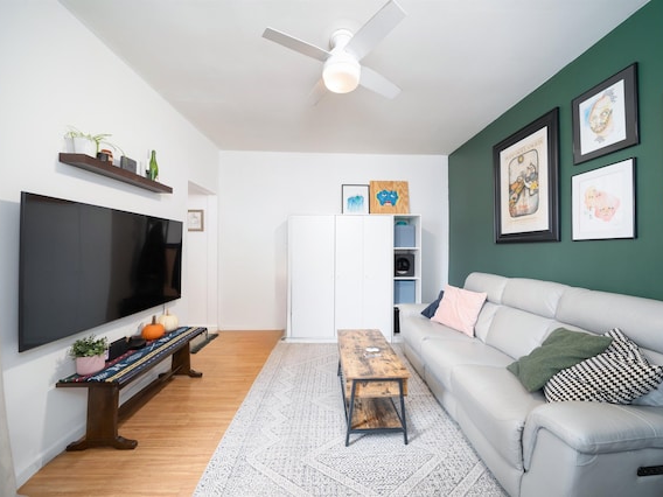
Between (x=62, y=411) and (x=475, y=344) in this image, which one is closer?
(x=62, y=411)

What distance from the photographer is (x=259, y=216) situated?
4464 millimetres

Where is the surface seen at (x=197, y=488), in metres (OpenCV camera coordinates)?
(-0.70, 1.26, 1.59)

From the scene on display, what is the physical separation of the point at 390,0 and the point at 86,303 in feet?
7.75

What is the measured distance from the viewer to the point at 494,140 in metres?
3.37

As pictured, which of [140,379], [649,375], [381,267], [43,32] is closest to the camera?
[649,375]

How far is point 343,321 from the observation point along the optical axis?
4.04m

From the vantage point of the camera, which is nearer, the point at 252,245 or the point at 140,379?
the point at 140,379

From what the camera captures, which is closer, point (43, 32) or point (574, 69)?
point (43, 32)

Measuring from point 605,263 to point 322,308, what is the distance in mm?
2921

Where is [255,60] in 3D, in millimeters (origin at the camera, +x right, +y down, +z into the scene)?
(-567, -1403, 2253)

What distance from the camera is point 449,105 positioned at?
2.99m

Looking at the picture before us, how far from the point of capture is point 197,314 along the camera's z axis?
14.6ft

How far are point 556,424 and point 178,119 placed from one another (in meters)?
3.82

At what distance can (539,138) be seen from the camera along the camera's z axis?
262cm

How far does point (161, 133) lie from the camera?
9.49 ft

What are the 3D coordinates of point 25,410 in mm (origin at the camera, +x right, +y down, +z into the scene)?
(-1631, 862, 1635)

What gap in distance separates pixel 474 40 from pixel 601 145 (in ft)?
3.70

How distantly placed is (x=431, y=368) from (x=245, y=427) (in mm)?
1455

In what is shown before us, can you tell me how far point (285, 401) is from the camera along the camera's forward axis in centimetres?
246

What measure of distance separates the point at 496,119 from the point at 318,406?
345 centimetres

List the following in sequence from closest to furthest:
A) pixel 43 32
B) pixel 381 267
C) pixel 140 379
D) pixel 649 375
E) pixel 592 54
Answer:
pixel 649 375 < pixel 43 32 < pixel 592 54 < pixel 140 379 < pixel 381 267

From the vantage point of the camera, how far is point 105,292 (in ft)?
6.73
